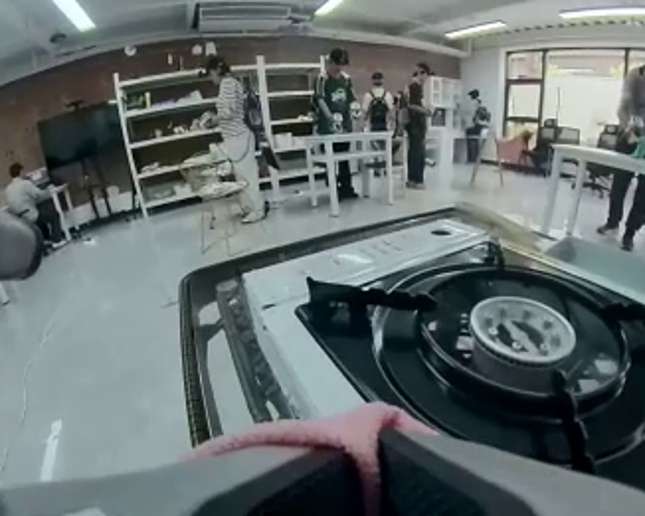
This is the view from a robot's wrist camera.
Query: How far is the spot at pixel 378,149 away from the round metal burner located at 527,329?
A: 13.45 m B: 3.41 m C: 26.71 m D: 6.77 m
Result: B: 3.41 m
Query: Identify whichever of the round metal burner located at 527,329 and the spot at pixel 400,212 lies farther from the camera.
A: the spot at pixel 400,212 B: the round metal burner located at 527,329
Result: A: the spot at pixel 400,212
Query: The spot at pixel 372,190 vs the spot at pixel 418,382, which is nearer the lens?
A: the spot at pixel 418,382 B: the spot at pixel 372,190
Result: A: the spot at pixel 418,382
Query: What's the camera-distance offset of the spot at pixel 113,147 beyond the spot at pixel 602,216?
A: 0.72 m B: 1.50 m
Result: B: 1.50 m
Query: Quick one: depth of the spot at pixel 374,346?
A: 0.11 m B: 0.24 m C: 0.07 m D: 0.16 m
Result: D: 0.16 m
